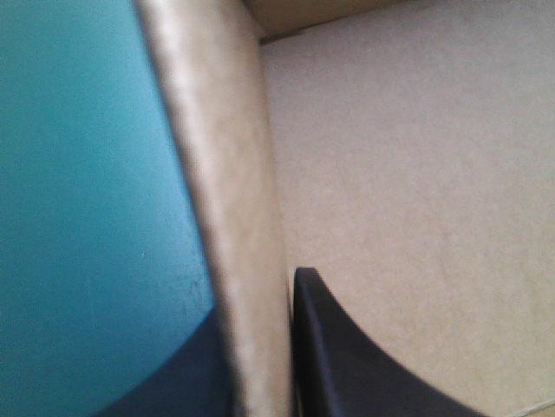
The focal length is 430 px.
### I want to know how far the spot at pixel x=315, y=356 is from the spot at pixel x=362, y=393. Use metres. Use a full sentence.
The spot at pixel x=362, y=393 lies at a distance from the spot at pixel x=315, y=356 of about 0.015 metres.

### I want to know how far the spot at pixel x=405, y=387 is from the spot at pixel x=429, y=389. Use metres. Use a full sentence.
The spot at pixel x=429, y=389 lies at a distance from the spot at pixel x=405, y=387 of about 0.003 metres.

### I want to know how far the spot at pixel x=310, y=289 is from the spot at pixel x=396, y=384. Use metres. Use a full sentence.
The spot at pixel x=396, y=384 lies at a distance from the spot at pixel x=310, y=289 of about 0.038 metres.

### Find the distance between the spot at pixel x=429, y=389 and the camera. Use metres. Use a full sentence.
Looking through the camera, the spot at pixel x=429, y=389 is about 0.064 metres away.

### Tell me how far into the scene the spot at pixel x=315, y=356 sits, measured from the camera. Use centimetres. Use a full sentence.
In this image, the depth of the spot at pixel x=315, y=356 is roughly 7.7 centimetres.

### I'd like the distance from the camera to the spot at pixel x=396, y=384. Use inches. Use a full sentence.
The distance between the lens and the spot at pixel x=396, y=384 is 2.6 inches.

